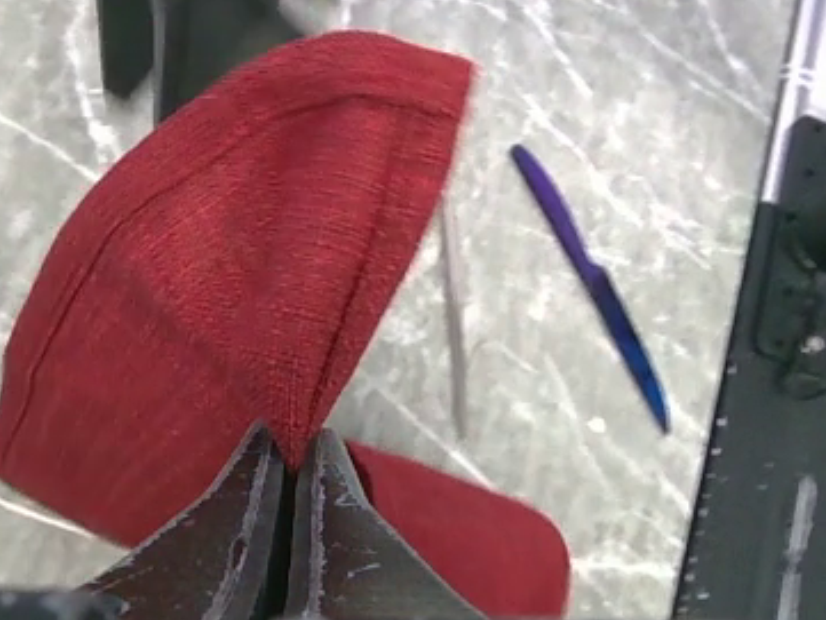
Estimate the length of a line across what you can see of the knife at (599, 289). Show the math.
Physical size ~ 20.4 cm
Endpoints: (520, 145), (667, 411)
Apparent size = sqrt((667 - 520)**2 + (411 - 145)**2) = 304 px
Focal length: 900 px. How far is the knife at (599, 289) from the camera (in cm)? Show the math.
Distance = focal length * physical size / apparent size = 900 * 20.4 / 304 = 60.4 cm
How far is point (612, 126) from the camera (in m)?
0.637
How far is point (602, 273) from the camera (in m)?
0.596
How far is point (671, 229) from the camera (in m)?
0.618
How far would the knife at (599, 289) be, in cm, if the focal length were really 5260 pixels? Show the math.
Distance = focal length * physical size / apparent size = 5260 * 20.4 / 304 = 353.0 cm
